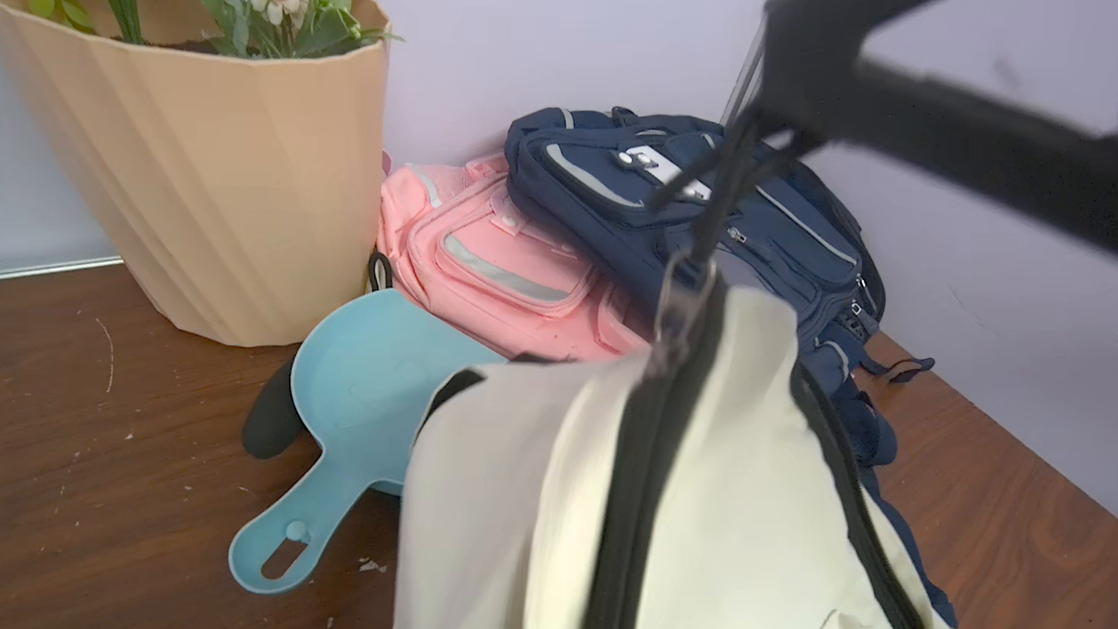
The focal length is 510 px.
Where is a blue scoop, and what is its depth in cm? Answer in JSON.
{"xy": [380, 356], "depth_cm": 33.1}
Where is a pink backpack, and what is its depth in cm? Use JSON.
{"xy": [486, 270], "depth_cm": 37.4}
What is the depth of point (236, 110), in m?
0.24
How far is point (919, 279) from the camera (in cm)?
57.7
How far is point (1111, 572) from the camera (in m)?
0.43
